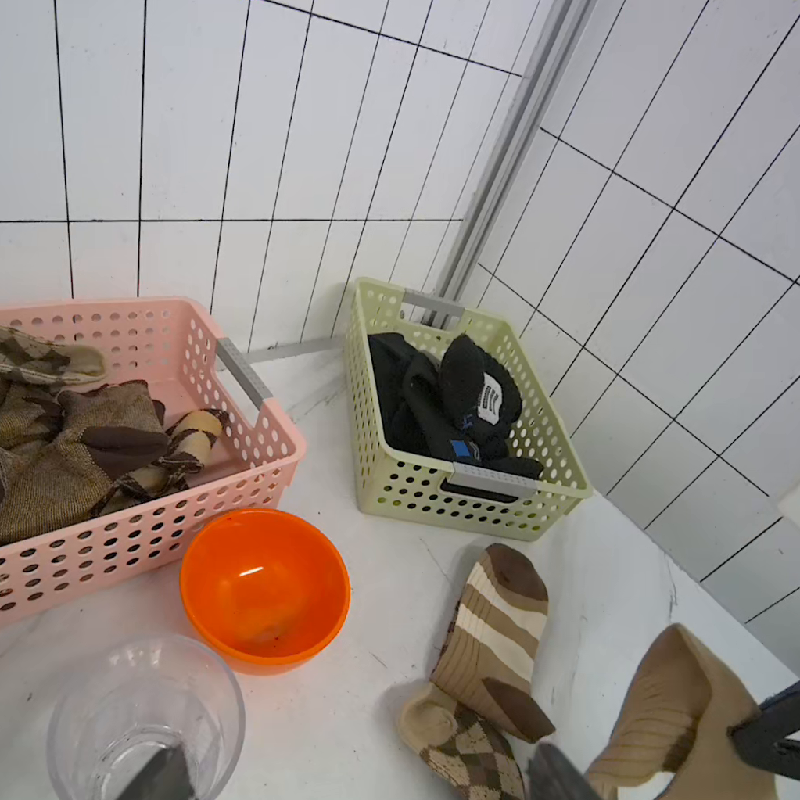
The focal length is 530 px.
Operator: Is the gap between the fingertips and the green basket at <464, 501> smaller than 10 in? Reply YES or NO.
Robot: NO
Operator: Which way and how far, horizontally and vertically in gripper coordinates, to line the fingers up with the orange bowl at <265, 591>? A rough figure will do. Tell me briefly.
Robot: Shift 2 in left and 6 in down.
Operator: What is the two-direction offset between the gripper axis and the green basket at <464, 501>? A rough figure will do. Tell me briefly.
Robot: The gripper should go 5 in right and 6 in down.
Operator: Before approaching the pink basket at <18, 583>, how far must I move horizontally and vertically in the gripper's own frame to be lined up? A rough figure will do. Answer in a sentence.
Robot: It's 7 in left and 4 in down in the gripper's frame.
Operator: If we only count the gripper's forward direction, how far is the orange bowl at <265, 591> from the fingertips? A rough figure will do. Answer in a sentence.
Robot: The orange bowl at <265, 591> lies ahead of the gripper tips, along the gripper axis, by 9 in.
